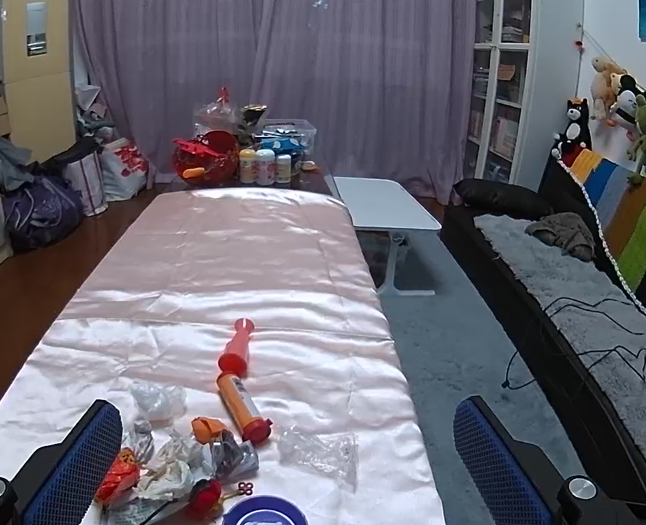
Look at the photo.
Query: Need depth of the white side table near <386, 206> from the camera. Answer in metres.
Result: 1.541m
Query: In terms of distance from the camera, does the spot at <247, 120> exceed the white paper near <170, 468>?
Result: yes
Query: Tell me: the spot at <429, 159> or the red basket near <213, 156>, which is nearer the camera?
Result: the red basket near <213, 156>
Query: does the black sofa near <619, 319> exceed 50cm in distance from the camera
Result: yes
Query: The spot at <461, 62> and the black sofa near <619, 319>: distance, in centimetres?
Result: 189.3cm
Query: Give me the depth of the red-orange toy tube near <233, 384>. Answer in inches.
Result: 17.8in
